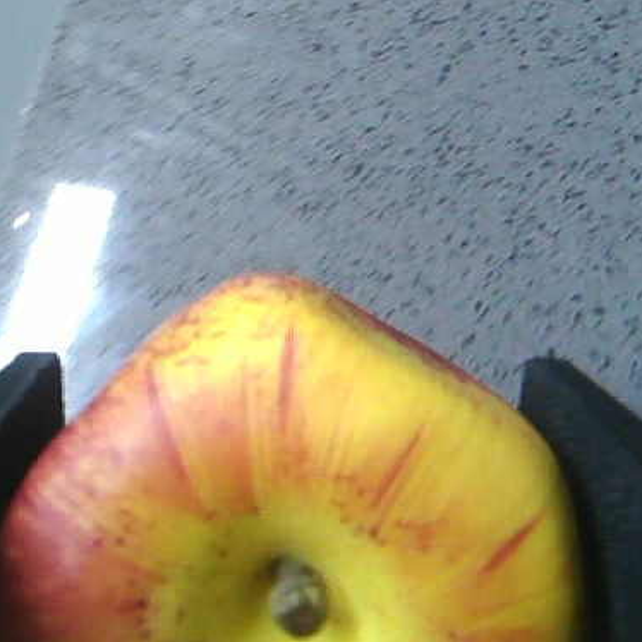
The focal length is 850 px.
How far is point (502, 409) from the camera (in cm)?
9.1
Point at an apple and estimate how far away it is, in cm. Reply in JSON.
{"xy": [285, 472], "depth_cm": 8.4}
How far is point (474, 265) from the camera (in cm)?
25.5
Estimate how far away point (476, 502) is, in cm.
8.4
